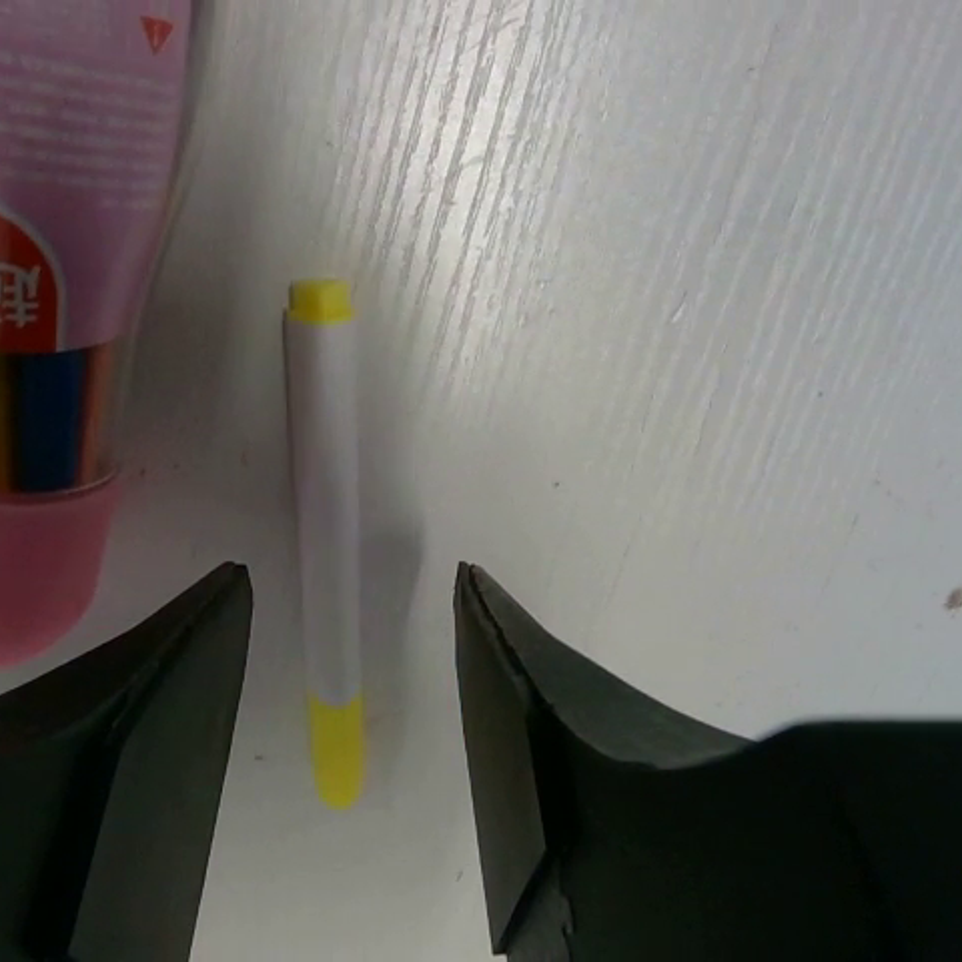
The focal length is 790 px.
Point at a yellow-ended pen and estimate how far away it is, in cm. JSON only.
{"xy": [317, 321], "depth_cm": 15.2}
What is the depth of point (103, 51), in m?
0.098
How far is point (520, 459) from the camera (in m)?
0.171
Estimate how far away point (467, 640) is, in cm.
12.8
